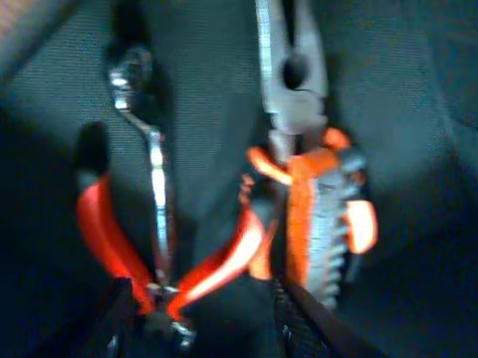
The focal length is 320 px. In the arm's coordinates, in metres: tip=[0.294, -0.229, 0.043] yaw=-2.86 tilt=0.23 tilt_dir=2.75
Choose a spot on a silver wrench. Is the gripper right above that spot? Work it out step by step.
Silver wrench: at (152, 170)
Spot straight below the gripper: (182, 193)
Offset right in the image ≈ -0.012 m
Offset up in the image ≈ 0.014 m
Image right, in the arm's axes = (cos(yaw), sin(yaw)) = (cos(-2.86), sin(-2.86)) = (-0.961, -0.278)
Image up, in the arm's axes = (-sin(yaw), cos(yaw)) = (0.278, -0.961)
Move = offset right × image right + offset up × image up = -0.012 × (-0.961, -0.278) + 0.014 × (0.278, -0.961) = (0.015, -0.010) m
New position = tip + move = (0.294, -0.229) + (0.015, -0.010) = (0.309, -0.239) m
Length of the move = √(0.015² + (-0.010)²) = 0.018 m
Lined up (within 0.02 m)? 0.018 < 0.02, so yes
